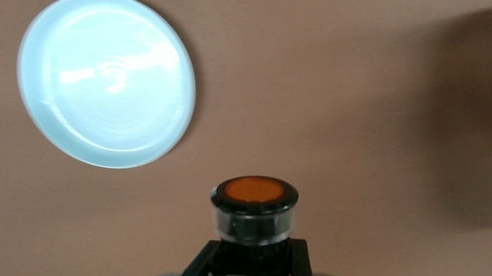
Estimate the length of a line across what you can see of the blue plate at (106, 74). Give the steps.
True span ≈ 18.4 cm
Edge pixels: (19, 80), (194, 80)
Apparent span = 194 - 19 = 175 px
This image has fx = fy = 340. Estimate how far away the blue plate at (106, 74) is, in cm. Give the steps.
Distance = focal length × true span / apparent span = 340 × 18.4 / 175 = 35.7 cm
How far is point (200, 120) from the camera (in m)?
0.386
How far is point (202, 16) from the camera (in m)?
0.357
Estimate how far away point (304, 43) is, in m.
0.363
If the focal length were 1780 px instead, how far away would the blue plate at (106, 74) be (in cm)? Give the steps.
Distance = focal length × true span / apparent span = 1780 × 18.4 / 175 = 187.2 cm
